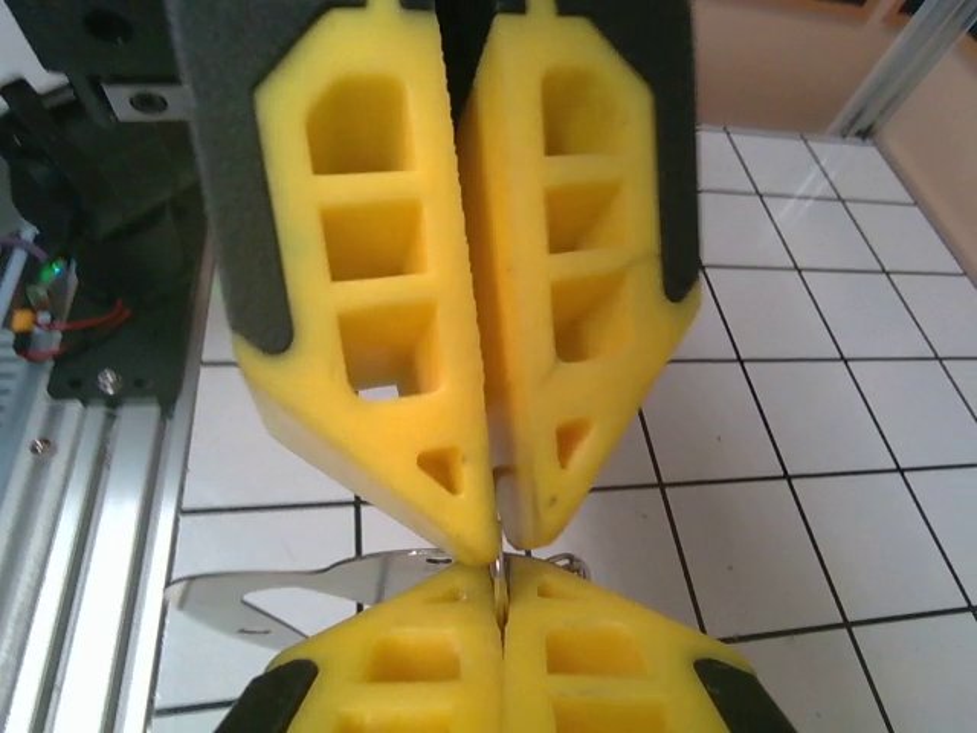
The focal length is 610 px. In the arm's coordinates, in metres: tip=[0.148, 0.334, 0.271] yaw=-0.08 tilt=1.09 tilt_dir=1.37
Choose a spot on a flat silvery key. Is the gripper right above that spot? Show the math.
Flat silvery key: at (307, 584)
Going straight down, the gripper lands at: (501, 595)
Offset right in the image ≈ -0.048 m
Offset up in the image ≈ 0.069 m
Image right, in the arm's axes = (cos(yaw), sin(yaw)) = (cos(-0.08), sin(-0.08)) = (0.997, -0.080)
Image up, in the arm's axes = (-sin(yaw), cos(yaw)) = (0.080, 0.997)
Move = offset right · image right + offset up · image up = -0.048 · (0.997, -0.080) + 0.069 · (0.080, 0.997) = (-0.042, 0.073) m
Goal = tip + move = (0.148, 0.334) + (-0.042, 0.073) = (0.106, 0.407) m
Distance to move = √((-0.042)² + 0.073²) = 0.084 m
Lined up (within 0.02 m)? 0.084 ≥ 0.02, so no
